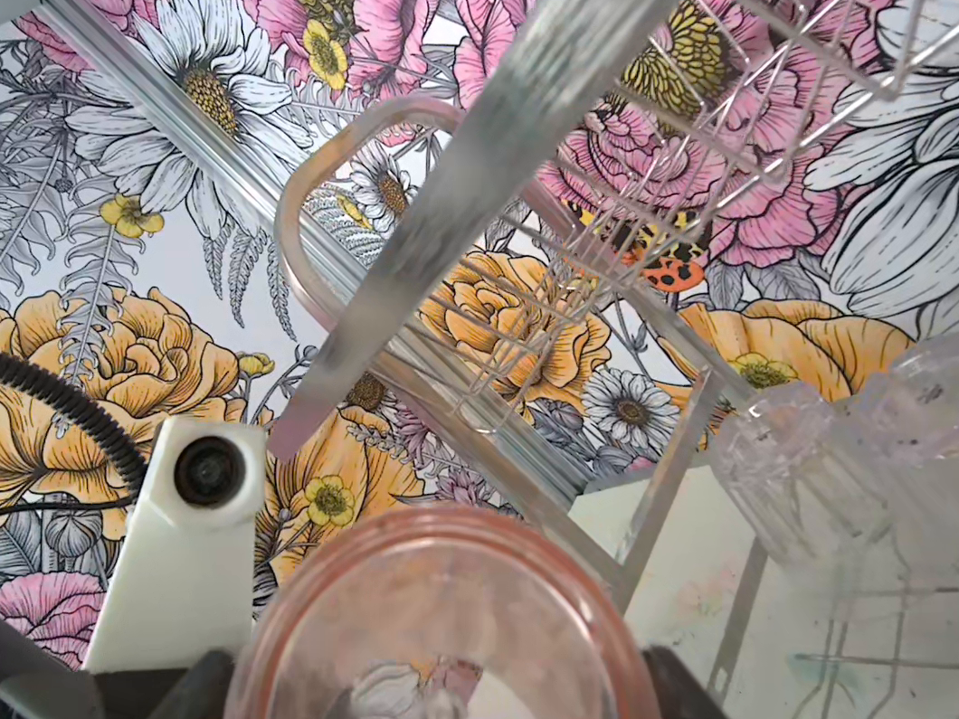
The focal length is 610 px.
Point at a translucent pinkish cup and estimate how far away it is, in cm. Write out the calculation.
Pixel: (439, 562)
Edges: (234, 676), (649, 676)
Span in pixels = 649 - 234 = 415 px
True span ≈ 5.3 cm
Depth = focal length * true span / span in pixels = 610 * 5.3 / 415 = 7.8 cm
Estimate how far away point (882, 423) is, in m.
0.257
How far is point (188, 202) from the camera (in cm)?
80.1
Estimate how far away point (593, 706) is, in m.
0.076
